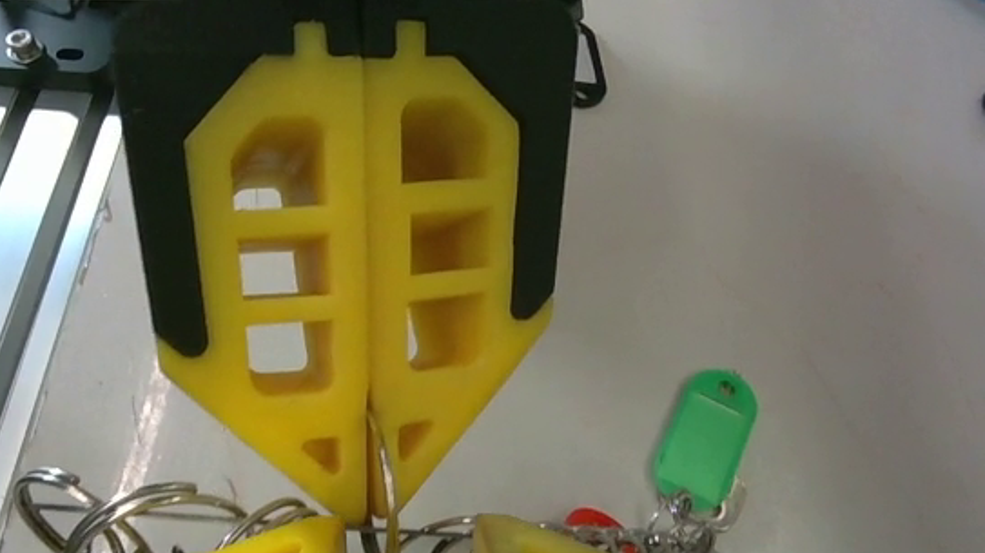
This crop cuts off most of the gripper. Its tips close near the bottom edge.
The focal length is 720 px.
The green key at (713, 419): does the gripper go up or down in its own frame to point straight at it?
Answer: Down
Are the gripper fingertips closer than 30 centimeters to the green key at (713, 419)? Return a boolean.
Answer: True
